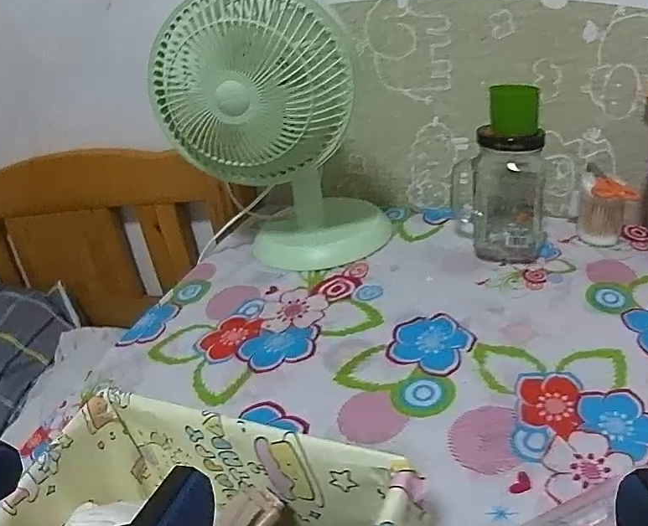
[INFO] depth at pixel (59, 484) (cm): 24.9
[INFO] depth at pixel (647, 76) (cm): 50.4
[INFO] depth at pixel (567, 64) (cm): 54.1
